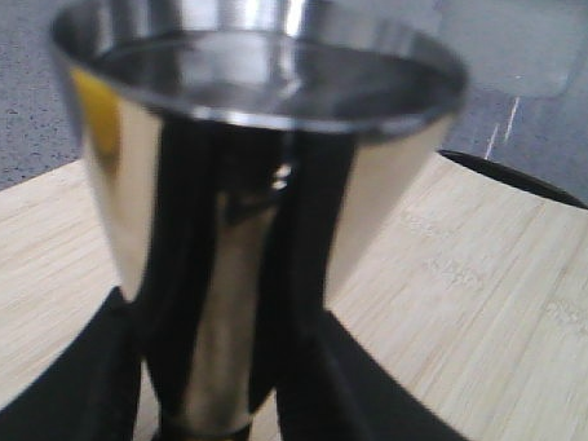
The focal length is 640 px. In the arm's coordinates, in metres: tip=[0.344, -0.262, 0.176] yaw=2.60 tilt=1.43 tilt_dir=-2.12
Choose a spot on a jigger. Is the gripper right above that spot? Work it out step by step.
Jigger: at (256, 123)
Going straight down, the gripper lands at: (213, 330)
Gap right in the picture ≈ -0.003 m
Gap up in the picture ≈ -0.037 m (measured parallel to the ground, though from here the point appears above the landing spot)
Picture right, in the arm's axes = (cos(yaw), sin(yaw)) = (cos(2.60), sin(2.60)) = (-0.857, 0.516)
Picture up, in the arm's axes = (-sin(yaw), cos(yaw)) = (-0.516, -0.857)
Move = gap right × picture right + gap up × picture up = -0.003 × (-0.857, 0.516) + (-0.037) × (-0.516, -0.857) = (0.022, 0.030) m
New position = tip + move = (0.344, -0.262) + (0.022, 0.030) = (0.366, -0.232) m
Distance to move = √(0.022² + 0.030²) = 0.037 m
Lined up (within 0.02 m)? 0.037 ≥ 0.02, so no
